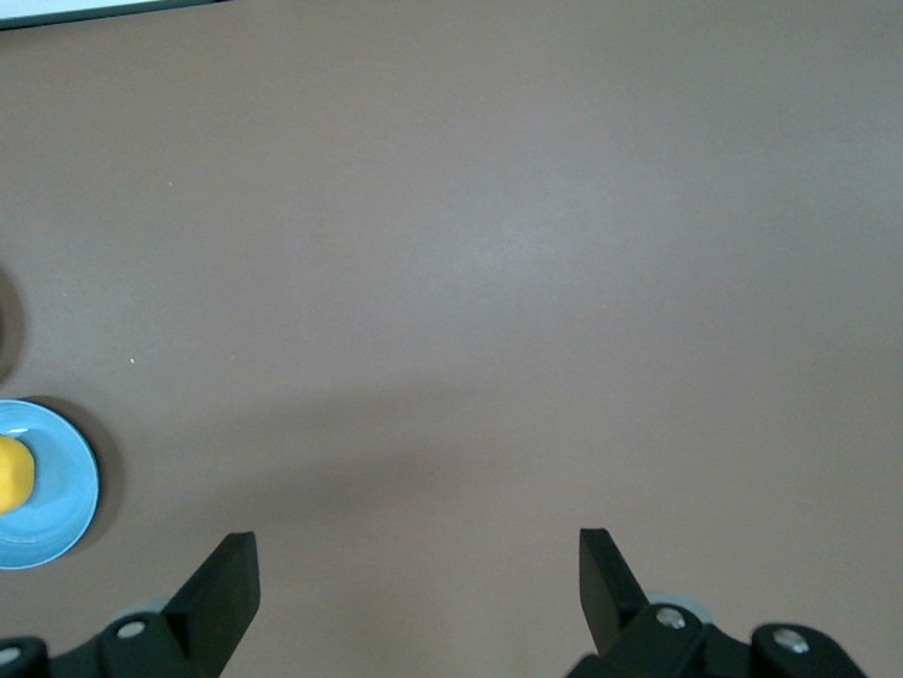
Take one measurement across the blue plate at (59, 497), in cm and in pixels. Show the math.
Actual span ≈ 17.6 cm
Edge pixels: (49, 410), (49, 561)
Span in pixels = 561 - 410 = 151 px
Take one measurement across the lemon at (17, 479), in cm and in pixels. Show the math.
Actual span ≈ 7.4 cm
Edge pixels: (17, 439), (17, 506)
Span in pixels = 506 - 439 = 67 px
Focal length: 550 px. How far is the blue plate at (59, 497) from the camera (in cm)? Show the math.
Distance from the camera = focal length * actual span / span in pixels = 550 * 17.6 / 151 = 64.1 cm
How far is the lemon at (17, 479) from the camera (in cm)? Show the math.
Distance from the camera = focal length * actual span / span in pixels = 550 * 7.4 / 67 = 60.7 cm
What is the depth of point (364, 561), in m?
0.66
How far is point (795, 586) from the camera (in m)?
0.67
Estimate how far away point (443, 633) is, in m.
0.67
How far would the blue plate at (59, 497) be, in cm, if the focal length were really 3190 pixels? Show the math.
Distance from the camera = focal length * actual span / span in pixels = 3190 * 17.6 / 151 = 371.8 cm
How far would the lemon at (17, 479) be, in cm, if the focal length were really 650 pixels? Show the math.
Distance from the camera = focal length * actual span / span in pixels = 650 * 7.4 / 67 = 71.8 cm
